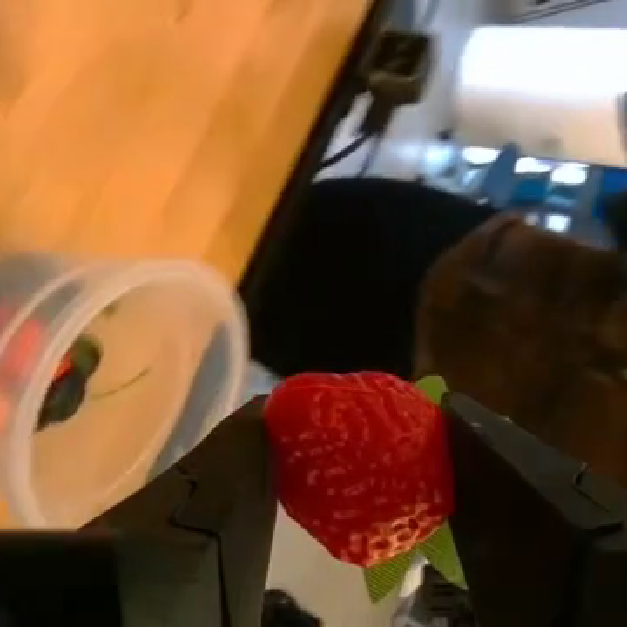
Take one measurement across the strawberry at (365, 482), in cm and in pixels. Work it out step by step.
Actual size ≈ 2.8 cm
Endpoints: (276, 496), (452, 470)
Size in the image = √((452 − 276)² + (496 − 470)²) = 178 px
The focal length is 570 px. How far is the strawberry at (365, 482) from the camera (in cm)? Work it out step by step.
Depth = focal length × actual size ÷ size in the image = 570 × 2.8 ÷ 178 = 9.0 cm
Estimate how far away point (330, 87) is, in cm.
41.7
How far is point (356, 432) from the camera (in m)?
0.09
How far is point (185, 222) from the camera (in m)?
0.32
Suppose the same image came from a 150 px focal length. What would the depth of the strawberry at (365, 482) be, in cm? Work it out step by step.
Depth = focal length × actual size ÷ size in the image = 150 × 2.8 ÷ 178 = 2.4 cm
